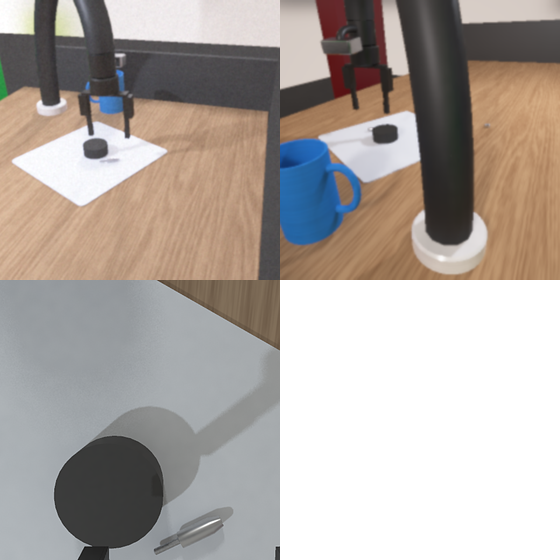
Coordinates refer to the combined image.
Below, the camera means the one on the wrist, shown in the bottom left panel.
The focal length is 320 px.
How much more must the gripper move forward for its fingers to be level with the cylinder?
Answer:
The forward offset of the cylinder from the gripper's fingertips along the approach axis is 32 millimeters.
How much more must the gripper move forward for its fingers to be level with the plug?
Answer:
The forward offset of the plug from the gripper's fingertips along the approach axis is 49 millimeters.
how much to move the arm left or right and up or down so it lines up with the cylinder
Answer:
The in-plane displacement between the gripper axis and the cylinder amounts to 43 millimeters left and 19 millimeters up.
Quick one: lateral offset from the jaws to the plug?
Answer:
The arm's lateral step to align the jaws with the plug is 4 millimeters right.
